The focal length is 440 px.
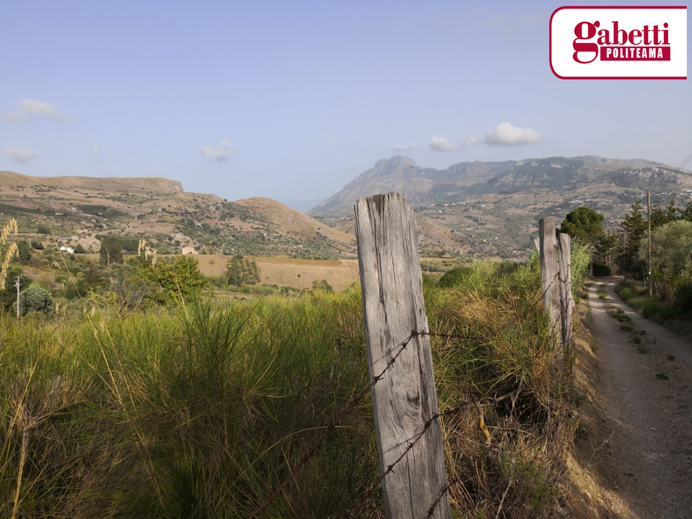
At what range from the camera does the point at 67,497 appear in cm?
248

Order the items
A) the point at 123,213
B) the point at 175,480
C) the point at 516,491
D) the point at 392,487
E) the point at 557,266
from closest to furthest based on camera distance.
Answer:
the point at 392,487 → the point at 175,480 → the point at 516,491 → the point at 557,266 → the point at 123,213

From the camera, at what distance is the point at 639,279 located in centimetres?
3762

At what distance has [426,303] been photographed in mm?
5957

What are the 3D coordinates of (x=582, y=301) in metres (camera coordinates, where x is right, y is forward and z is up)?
(11.30, 20.92, -2.00)

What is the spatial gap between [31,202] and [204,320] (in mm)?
90007

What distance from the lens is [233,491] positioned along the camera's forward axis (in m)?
2.46

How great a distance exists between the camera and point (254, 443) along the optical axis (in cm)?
270

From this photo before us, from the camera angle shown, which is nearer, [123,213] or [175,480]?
[175,480]

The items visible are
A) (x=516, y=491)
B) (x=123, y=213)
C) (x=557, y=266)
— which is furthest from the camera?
(x=123, y=213)

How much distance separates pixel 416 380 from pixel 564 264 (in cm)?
693

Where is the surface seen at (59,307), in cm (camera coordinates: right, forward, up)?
(-374, 572, -63)

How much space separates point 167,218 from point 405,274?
81697 millimetres

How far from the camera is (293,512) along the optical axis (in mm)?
2178

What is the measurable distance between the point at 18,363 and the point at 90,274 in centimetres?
837

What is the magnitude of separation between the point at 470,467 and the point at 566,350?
3.56 meters

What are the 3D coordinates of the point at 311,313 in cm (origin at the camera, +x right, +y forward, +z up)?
(-43, 546, -68)

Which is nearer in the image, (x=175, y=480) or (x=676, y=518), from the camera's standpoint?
(x=175, y=480)

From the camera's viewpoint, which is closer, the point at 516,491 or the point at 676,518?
the point at 516,491

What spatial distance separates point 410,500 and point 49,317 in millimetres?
7328

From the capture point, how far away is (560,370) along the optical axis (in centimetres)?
533

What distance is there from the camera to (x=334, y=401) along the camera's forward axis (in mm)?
3127

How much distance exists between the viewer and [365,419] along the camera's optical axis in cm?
336
